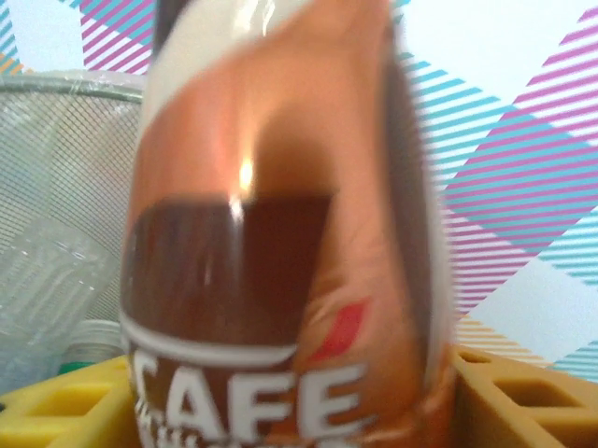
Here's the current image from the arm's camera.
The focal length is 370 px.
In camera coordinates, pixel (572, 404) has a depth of 6 centimetres.
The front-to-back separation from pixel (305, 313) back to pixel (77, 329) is 19 centimetres.
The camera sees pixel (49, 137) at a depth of 20 centimetres.
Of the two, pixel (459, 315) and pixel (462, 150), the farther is pixel (459, 315).
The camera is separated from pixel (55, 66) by 37 centimetres.
